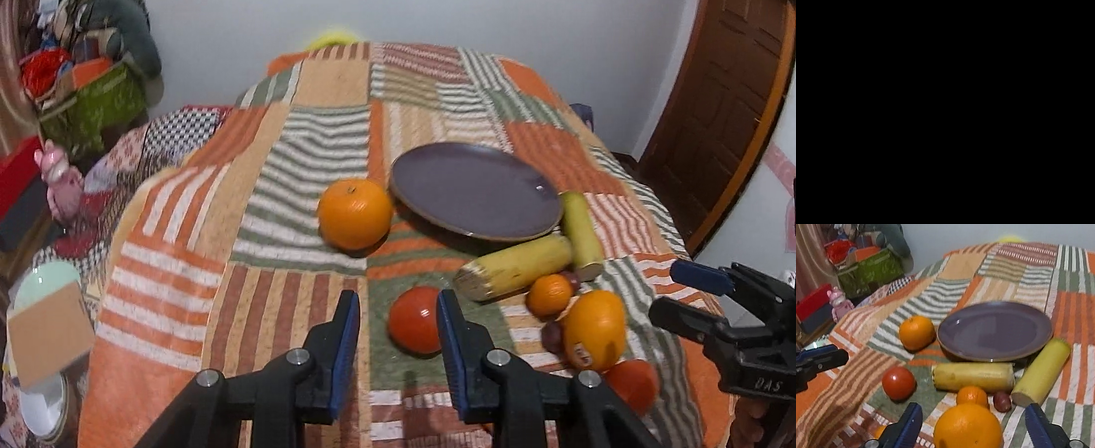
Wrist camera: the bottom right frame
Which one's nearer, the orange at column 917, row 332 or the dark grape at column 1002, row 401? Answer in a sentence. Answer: In the depth comparison of the orange at column 917, row 332 and the dark grape at column 1002, row 401, the closer one is the dark grape.
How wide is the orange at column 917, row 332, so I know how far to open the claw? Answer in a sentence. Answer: A grasp on the orange at column 917, row 332 requires a jaw opening of about 2.7 in.
